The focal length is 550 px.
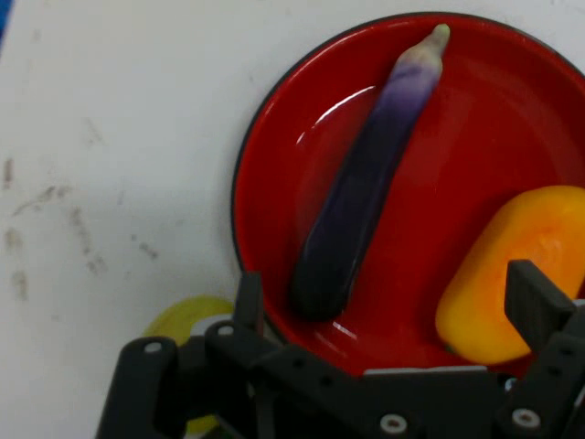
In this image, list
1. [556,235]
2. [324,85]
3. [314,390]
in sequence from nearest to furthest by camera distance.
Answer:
[314,390], [556,235], [324,85]

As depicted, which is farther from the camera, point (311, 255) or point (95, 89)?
point (95, 89)

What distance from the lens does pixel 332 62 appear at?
0.338 metres

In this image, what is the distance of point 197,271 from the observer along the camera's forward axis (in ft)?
1.164

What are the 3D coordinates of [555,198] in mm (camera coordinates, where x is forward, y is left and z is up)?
(302, -142, 11)

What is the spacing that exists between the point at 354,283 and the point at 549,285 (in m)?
0.169

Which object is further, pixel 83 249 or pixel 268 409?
pixel 83 249

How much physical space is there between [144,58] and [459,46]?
0.213m

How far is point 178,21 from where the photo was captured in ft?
1.301

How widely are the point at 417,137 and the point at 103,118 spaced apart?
213 mm

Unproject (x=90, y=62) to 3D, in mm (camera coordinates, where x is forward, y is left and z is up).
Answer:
(396, 143, 111)

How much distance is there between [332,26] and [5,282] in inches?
10.97

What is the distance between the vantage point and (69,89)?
39.3 cm

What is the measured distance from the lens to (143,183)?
1.221ft

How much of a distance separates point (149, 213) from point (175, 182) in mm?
27

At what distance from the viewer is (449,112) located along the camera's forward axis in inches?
13.98

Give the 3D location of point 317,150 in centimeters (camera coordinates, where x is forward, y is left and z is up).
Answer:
(35.6, -1.6, 4.4)

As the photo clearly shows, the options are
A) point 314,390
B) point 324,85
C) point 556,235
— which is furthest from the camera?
point 324,85

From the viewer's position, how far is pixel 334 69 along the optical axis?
0.343m

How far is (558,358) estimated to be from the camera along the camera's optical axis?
11.0 centimetres

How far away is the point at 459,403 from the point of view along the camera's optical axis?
106 millimetres

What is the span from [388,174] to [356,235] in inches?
1.69
